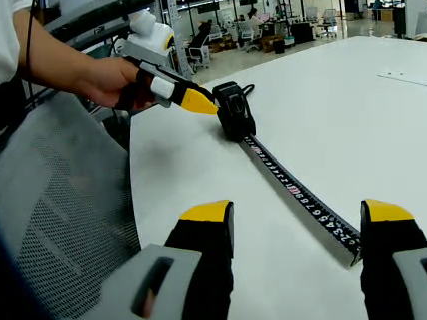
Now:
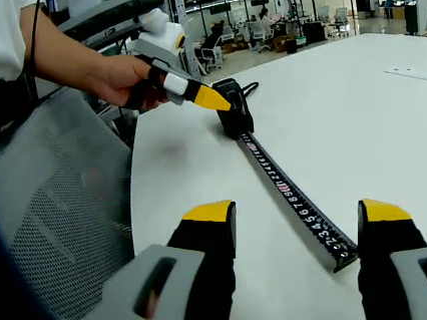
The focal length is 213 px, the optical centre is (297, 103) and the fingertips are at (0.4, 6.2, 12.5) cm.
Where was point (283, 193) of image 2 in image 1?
[294, 194]
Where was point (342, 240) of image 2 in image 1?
[356, 236]
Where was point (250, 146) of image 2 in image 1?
[254, 150]
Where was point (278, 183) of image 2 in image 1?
[287, 185]
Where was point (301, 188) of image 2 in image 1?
[310, 189]
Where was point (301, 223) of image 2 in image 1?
[315, 222]
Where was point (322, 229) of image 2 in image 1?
[335, 227]
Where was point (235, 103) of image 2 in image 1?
[238, 107]
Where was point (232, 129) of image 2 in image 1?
[233, 132]
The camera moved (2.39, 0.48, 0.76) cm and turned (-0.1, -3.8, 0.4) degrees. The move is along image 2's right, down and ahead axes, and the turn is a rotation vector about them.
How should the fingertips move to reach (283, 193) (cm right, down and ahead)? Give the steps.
In image 1: (294, 194)
Lens distortion: small
Without the rotation = (294, 194) rotated by (0.1, 3.8, -0.4) degrees = (309, 194)
Parallax in x = 309 - 283 = 26 px
Pixels from centre = 309 - 297 = 12 px
Depth = (focal length * move right - pixels from centre * move ahead) / parallax = (213 * 2.39 - 12 * 0.76) / 26 = (509.07 - 9.12) / 26 = 499.95 / 26 = 19.2 cm
Right of the camera: about -1.4 cm
Down from the camera: about 8.7 cm
Offset = (right, down, depth) - fingertips = (-1.4, 8.7, 19.2) - (0.4, 6.2, 12.5) = (-1.8, 2.5, 6.7) cm
Is that point where the fingertips would close? no
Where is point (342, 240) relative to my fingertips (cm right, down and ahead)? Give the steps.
In image 1: (356, 236)
Lens distortion: too large to triangulate
Depth: about 13.3 cm
Right of the camera: about 3.4 cm
Down from the camera: about 10.3 cm
Offset = (right, down, depth) - fingertips = (3.4, 10.3, 13.3) - (0.4, 6.2, 12.5) = (3.0, 4.1, 0.8) cm
Is that point where the fingertips would close? no
